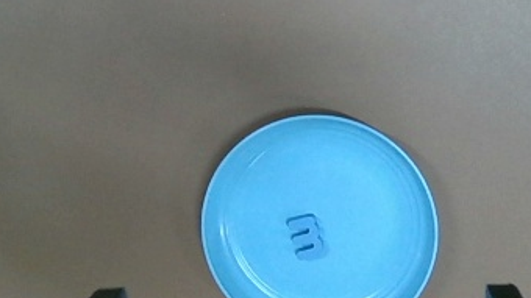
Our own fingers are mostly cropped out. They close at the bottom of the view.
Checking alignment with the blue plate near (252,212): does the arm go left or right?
left

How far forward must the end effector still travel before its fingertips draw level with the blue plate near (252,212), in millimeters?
344 millimeters

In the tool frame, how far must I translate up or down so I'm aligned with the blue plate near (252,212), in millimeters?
down 99 millimeters

